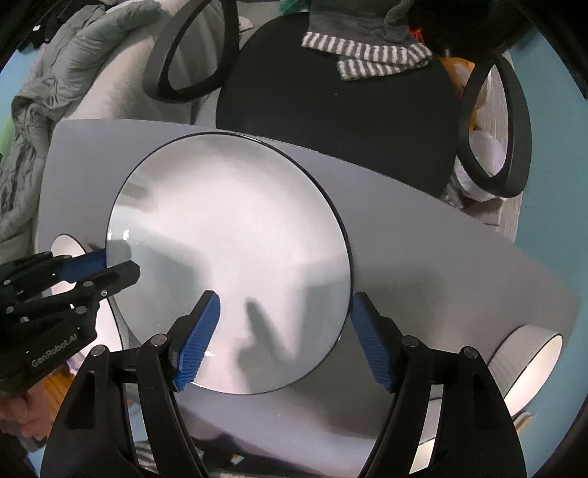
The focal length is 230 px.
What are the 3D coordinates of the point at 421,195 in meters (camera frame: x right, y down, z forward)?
(0.096, -0.030, 0.136)

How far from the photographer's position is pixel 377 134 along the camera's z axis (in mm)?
337

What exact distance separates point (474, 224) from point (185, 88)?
428 millimetres

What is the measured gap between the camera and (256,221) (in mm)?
136

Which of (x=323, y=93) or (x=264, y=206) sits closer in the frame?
(x=264, y=206)

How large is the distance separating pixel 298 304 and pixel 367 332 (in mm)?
53

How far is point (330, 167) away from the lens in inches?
5.65

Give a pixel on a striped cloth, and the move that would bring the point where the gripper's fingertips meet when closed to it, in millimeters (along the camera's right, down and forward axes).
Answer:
(378,55), offset (170, -368, 154)

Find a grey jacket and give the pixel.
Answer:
(74,55)

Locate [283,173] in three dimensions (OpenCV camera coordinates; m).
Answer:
(0.000, -0.033, 0.113)

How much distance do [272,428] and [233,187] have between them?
0.810 ft

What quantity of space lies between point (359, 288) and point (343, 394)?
0.108 meters

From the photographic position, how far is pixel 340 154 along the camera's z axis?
1.172 feet

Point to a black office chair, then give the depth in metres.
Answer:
(338, 110), 0.340 metres

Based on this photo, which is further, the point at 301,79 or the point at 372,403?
the point at 301,79

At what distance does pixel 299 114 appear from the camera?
0.353m

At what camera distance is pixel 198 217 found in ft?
0.467

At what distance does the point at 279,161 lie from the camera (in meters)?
0.110

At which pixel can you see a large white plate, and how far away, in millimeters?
(228, 257), 147 millimeters

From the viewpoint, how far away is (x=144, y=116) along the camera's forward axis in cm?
57.2

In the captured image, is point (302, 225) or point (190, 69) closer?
point (302, 225)
